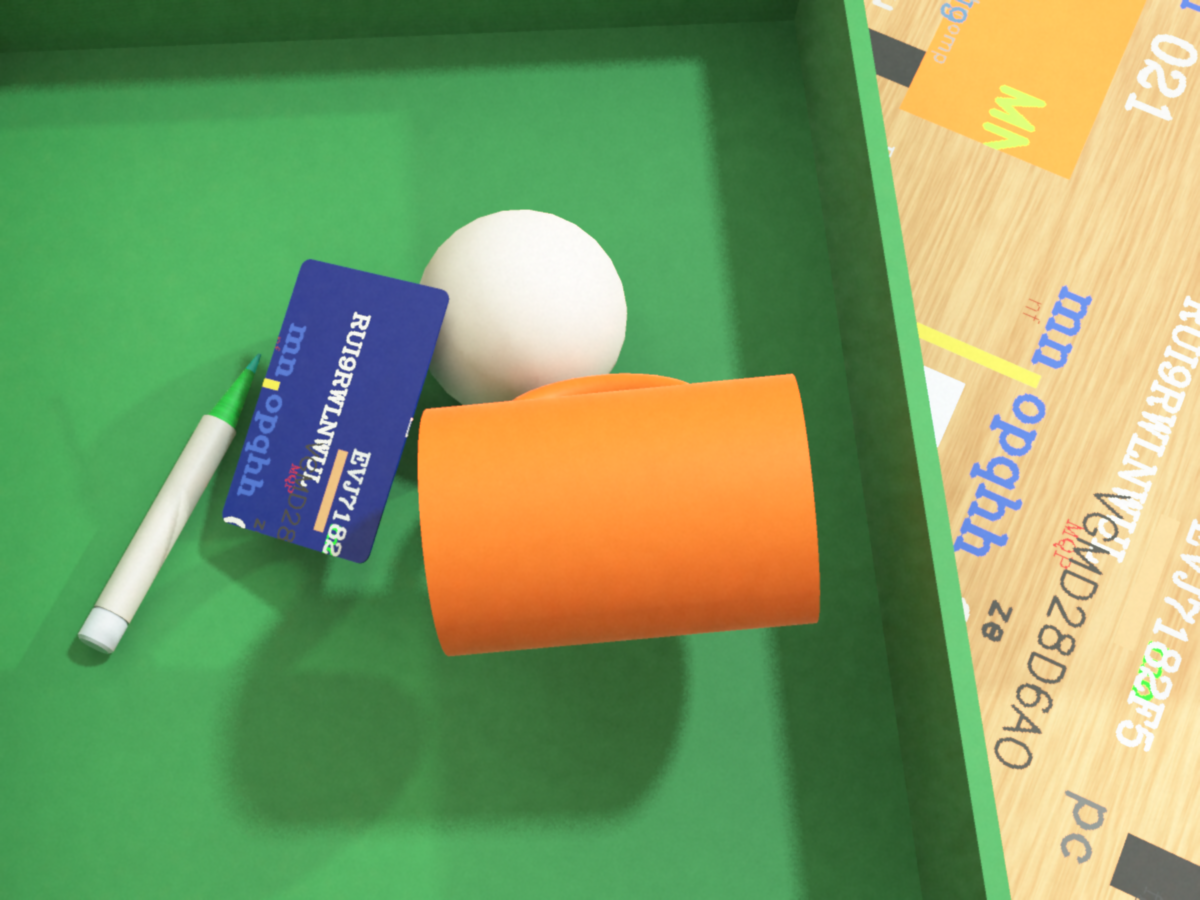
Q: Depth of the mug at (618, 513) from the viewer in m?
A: Roughly 0.450 metres from the viewpoint.
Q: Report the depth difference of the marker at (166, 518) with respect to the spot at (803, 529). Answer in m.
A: It's 0.105 metres deeper.
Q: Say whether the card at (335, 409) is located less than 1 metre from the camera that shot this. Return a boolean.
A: True
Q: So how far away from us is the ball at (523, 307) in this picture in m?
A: Close to 0.529 metres.
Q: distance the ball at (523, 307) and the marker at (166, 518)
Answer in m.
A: Estimated: 0.131 metres.
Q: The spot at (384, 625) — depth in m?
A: Maybe 0.556 metres.
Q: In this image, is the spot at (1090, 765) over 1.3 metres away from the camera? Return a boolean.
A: False
